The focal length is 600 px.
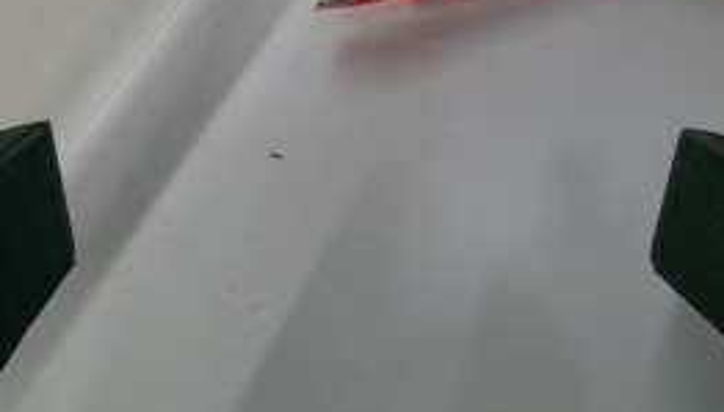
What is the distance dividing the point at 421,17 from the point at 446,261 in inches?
2.74

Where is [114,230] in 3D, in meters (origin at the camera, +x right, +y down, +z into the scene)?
(-0.067, 0.007, 0.160)

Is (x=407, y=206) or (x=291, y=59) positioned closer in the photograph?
(x=407, y=206)

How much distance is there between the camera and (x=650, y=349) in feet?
0.393

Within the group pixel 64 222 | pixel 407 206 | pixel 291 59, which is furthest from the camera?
pixel 291 59

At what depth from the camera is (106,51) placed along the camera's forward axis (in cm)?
16.8

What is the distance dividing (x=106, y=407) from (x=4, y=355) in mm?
75

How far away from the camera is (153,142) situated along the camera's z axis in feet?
0.552

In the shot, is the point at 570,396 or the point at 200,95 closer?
the point at 570,396

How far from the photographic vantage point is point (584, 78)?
0.475 feet

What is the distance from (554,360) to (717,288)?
4.4 centimetres

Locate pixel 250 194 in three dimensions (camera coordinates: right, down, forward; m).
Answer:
(-0.029, -0.003, 0.154)

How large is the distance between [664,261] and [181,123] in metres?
0.127

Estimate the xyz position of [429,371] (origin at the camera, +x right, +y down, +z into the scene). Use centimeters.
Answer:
(1.4, 3.4, 12.7)

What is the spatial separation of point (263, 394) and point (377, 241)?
0.042 metres

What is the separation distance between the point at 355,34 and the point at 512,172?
0.198ft

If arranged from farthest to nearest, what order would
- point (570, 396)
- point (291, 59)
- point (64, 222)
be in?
point (291, 59) → point (570, 396) → point (64, 222)

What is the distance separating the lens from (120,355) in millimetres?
145

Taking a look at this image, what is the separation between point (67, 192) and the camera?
0.169 m

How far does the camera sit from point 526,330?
0.126 metres

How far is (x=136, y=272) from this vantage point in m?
0.153

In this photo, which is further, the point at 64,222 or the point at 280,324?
the point at 280,324

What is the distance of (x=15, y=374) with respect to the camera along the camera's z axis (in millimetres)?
150
